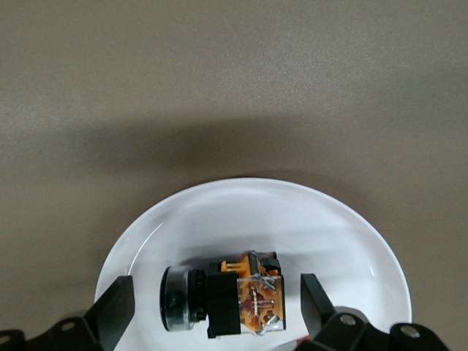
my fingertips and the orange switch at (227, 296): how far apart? 17 mm
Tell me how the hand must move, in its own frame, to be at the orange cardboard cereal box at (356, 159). no orange cardboard cereal box in this image
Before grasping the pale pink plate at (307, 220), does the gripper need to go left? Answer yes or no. no
